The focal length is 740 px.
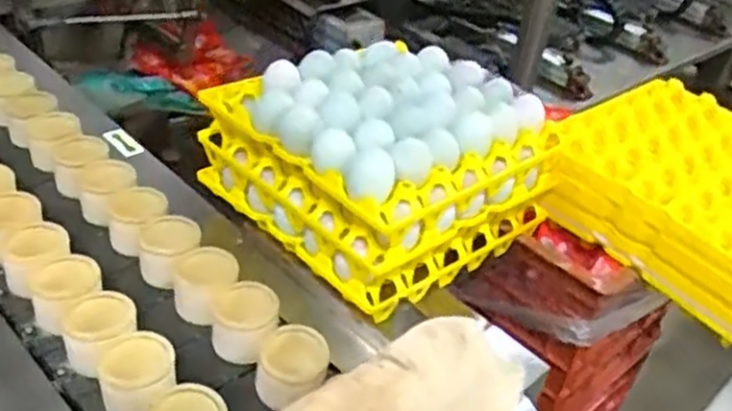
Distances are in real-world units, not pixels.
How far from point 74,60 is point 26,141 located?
1110 mm

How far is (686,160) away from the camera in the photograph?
0.904 meters

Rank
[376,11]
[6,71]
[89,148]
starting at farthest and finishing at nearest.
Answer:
[376,11] → [6,71] → [89,148]

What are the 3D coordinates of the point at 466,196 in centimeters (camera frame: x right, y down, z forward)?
(9.8, -0.9, 72.2)

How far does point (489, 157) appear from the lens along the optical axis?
776 millimetres

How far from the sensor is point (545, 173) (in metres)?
0.837

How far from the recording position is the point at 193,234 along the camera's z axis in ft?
2.466

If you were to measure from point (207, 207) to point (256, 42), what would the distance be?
141.8 centimetres

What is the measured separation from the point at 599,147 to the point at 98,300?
0.584 meters

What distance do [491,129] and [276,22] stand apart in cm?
151.1

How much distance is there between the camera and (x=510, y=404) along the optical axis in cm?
57.4

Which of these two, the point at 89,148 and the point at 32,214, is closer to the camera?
the point at 32,214

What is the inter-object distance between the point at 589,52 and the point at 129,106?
1457 millimetres

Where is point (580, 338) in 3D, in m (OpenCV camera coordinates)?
(0.243, 0.151, 0.836)

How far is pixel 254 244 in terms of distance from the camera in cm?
83.0

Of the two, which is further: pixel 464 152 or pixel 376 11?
pixel 376 11

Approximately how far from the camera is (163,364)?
1.987 ft

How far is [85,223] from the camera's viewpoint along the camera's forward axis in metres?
0.810

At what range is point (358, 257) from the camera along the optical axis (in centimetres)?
70.3

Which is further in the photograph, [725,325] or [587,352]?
[587,352]

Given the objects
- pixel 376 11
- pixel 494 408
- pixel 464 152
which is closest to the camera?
pixel 494 408

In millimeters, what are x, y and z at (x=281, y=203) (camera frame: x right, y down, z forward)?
(-86, -2, 759)

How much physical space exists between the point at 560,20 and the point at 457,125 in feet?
5.619
